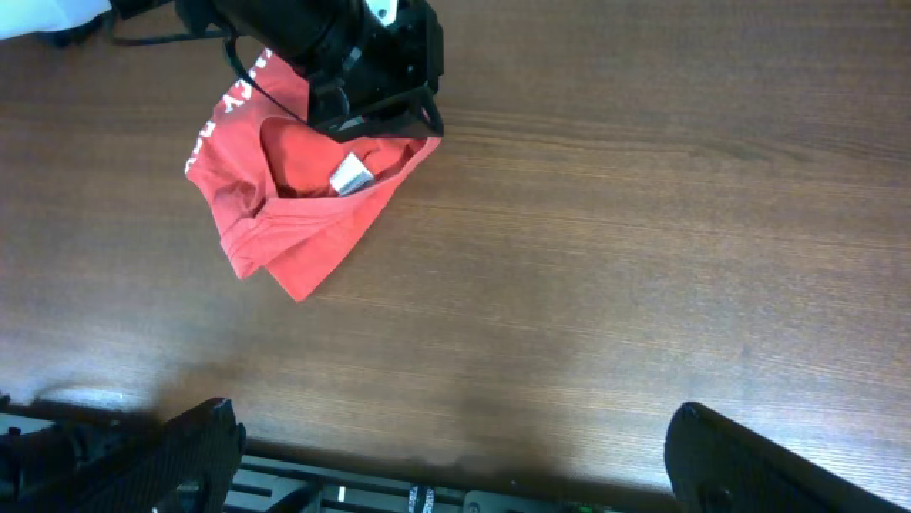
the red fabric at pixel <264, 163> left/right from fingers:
17.7 cm left
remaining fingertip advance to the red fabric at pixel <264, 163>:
35.2 cm
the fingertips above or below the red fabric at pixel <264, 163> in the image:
below
